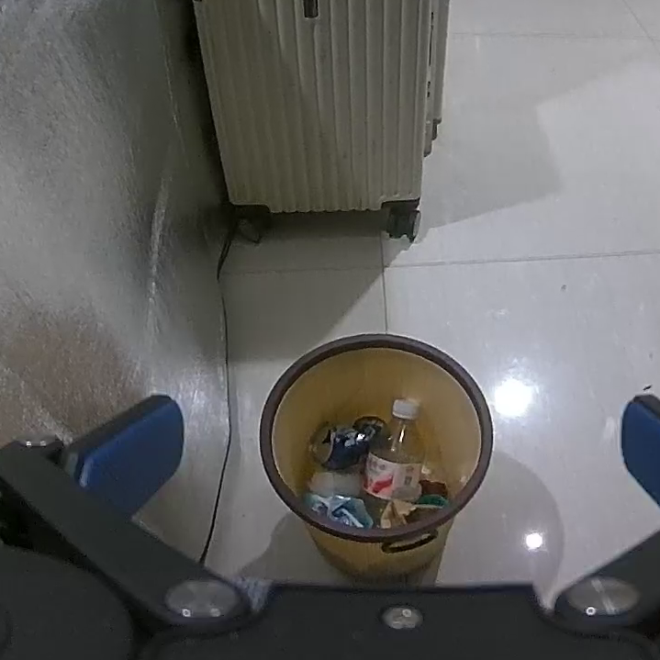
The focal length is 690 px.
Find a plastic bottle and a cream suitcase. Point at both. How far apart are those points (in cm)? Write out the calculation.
Plastic bottle: pixel (394, 460), depth ≈ 80.9 cm
Cream suitcase: pixel (316, 65), depth ≈ 98.8 cm
Gap in the image plane ≈ 54.1 cm
Depth gap = 98.8 - 80.9 = 17.9 cm
Distance = √(gap in the image plane² + depth gap²) = √(54.1² + 17.9²) = 57.0 cm
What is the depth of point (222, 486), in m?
0.91
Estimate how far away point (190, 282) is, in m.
0.87
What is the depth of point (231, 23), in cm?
92.3
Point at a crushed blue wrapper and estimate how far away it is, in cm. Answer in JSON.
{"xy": [343, 441], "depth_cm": 81.1}
